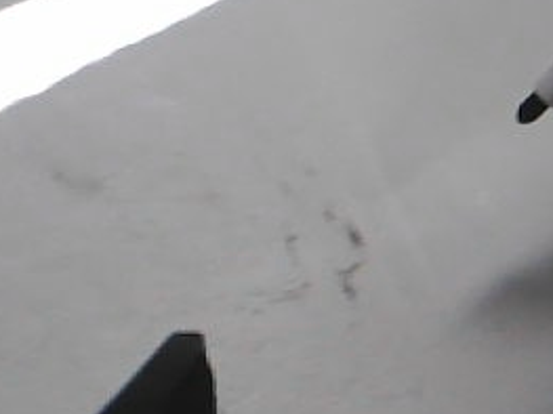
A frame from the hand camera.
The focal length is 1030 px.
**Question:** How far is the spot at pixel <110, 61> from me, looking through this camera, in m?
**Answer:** 0.249

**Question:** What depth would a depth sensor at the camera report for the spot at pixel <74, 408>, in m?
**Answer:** 0.225

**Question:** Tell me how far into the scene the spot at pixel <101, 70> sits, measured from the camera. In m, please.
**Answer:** 0.248

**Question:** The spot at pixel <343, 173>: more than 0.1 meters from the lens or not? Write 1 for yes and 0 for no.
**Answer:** 1

